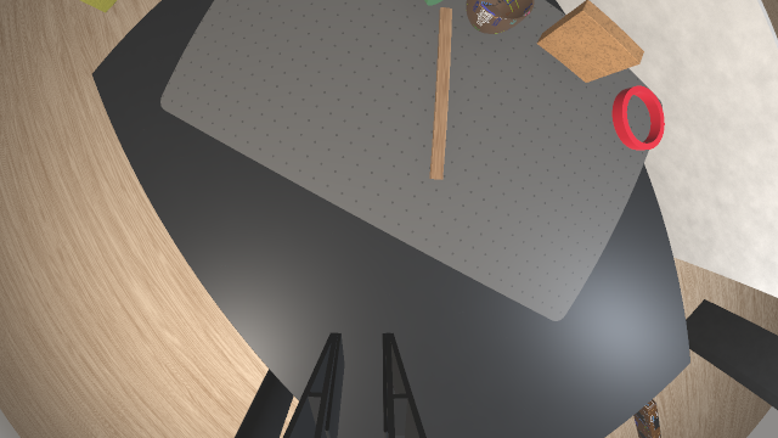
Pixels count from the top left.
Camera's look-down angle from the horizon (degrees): 81
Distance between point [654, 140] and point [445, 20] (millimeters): 348
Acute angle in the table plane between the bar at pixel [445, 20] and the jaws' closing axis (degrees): 86
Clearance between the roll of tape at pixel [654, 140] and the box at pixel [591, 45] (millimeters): 55
